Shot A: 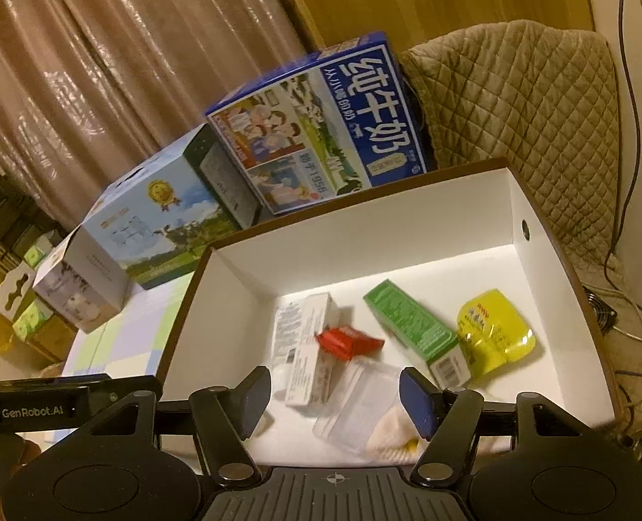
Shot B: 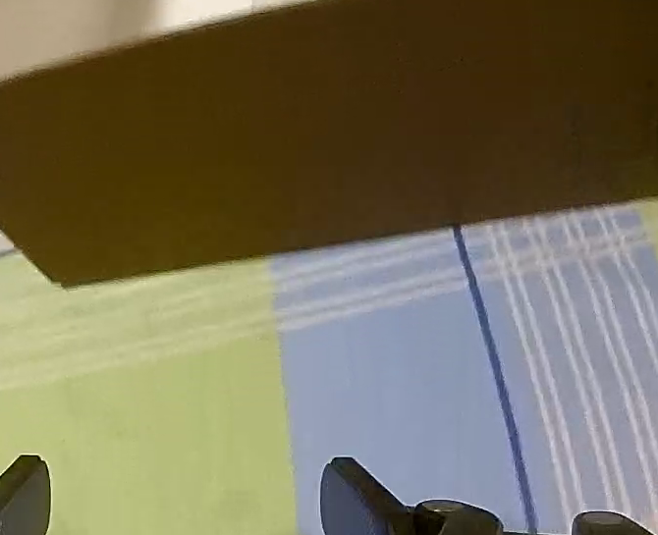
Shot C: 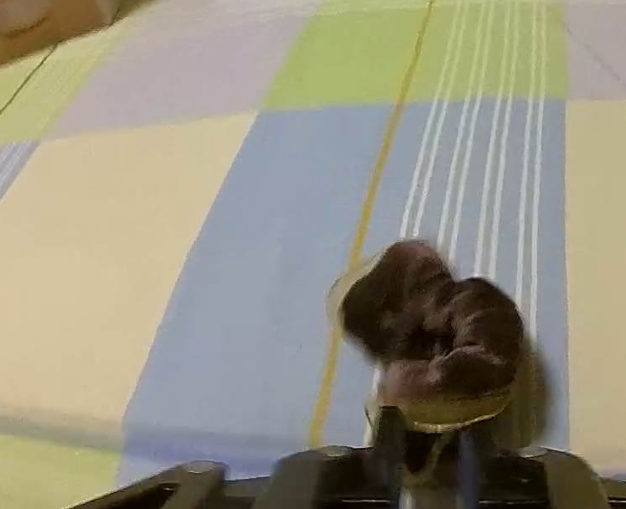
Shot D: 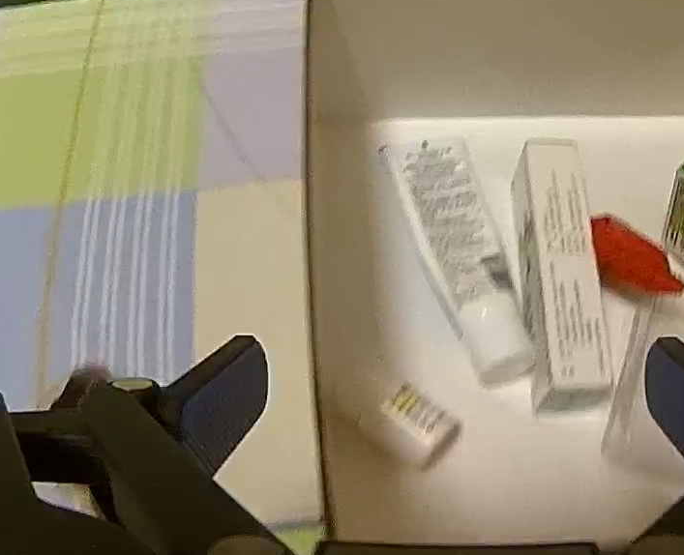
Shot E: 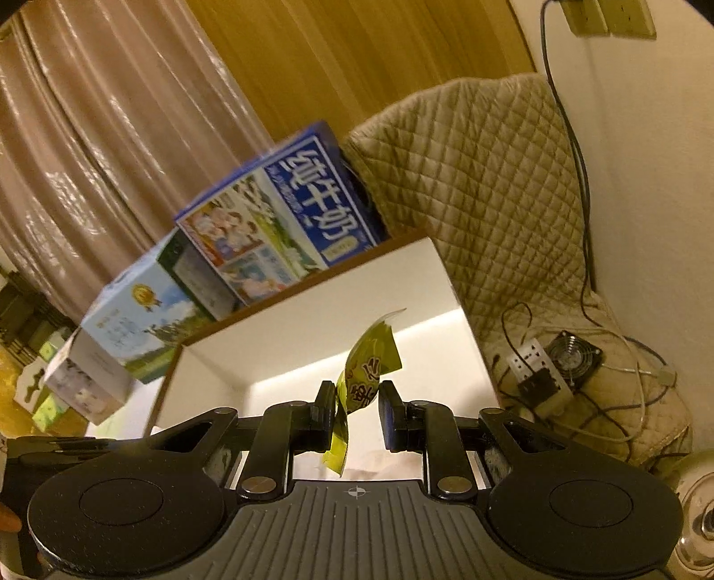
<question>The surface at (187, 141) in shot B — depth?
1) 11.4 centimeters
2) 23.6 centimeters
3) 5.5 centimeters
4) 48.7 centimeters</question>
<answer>2</answer>
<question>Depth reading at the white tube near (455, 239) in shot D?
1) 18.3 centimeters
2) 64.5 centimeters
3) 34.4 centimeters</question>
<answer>3</answer>
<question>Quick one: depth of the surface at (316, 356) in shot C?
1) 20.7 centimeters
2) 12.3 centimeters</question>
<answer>1</answer>
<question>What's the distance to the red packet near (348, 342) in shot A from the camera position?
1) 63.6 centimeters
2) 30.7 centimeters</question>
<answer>2</answer>
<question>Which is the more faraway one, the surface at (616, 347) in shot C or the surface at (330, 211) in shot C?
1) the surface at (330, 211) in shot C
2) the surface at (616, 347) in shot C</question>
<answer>1</answer>
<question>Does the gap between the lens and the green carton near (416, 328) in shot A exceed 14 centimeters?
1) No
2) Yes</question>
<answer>2</answer>
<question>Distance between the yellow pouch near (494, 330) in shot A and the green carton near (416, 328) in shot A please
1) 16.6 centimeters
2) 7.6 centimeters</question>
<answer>2</answer>
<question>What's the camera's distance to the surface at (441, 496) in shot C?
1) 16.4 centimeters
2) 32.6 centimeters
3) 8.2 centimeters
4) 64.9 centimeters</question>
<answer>1</answer>
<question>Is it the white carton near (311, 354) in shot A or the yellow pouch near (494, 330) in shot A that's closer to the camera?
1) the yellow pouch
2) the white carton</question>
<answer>1</answer>
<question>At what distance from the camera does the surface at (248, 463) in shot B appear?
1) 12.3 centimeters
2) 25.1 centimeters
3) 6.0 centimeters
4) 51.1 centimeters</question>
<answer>2</answer>
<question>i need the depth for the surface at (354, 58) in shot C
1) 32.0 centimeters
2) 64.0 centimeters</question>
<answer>1</answer>
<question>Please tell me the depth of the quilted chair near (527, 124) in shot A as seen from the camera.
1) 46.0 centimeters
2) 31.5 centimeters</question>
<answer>1</answer>
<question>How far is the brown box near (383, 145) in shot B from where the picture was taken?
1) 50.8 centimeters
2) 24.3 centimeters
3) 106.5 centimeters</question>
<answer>2</answer>
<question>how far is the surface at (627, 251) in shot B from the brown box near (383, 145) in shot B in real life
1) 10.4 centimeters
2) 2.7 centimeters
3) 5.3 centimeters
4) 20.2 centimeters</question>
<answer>1</answer>
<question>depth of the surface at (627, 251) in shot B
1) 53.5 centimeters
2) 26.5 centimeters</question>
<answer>2</answer>
